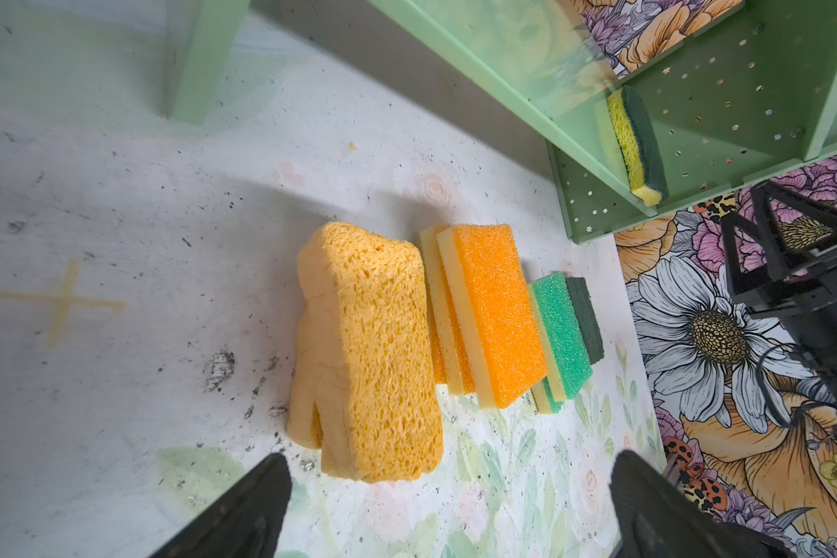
to reach the yellow tape cross located at [65, 304] the gripper should move how much each direction in its frame left 0.150 meters, then up 0.023 meters, then forward 0.053 meters
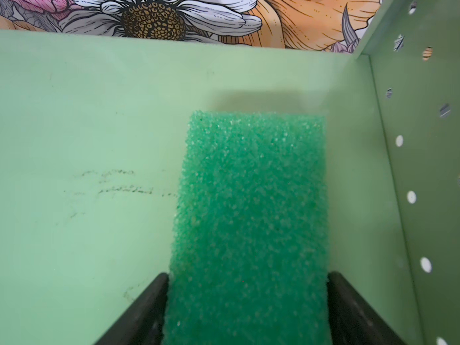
to reach the top-tier green sponge located at [250, 215] the gripper should move how much each direction in its frame right 0.002 meters, then up 0.026 meters, then forward 0.010 meters
